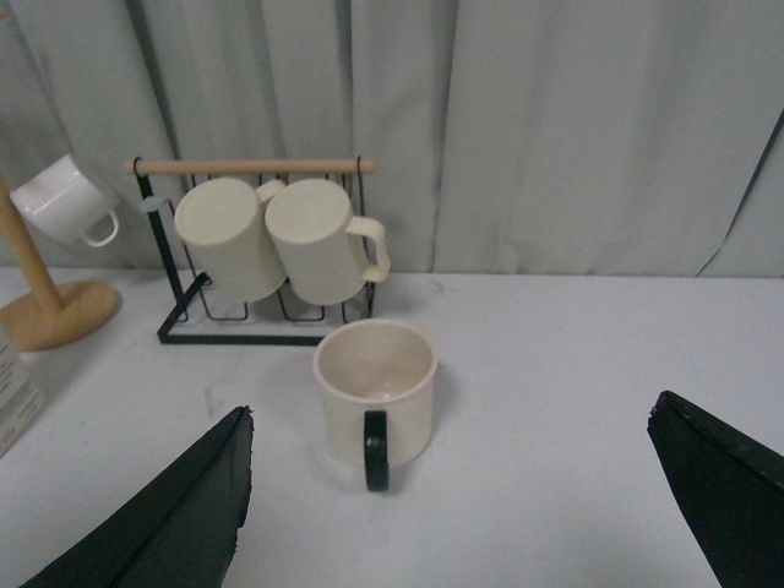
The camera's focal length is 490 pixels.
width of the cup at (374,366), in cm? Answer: about 8.0 cm
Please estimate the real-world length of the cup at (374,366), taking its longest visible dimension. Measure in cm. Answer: about 11.8 cm
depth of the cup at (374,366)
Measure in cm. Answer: about 43.8 cm
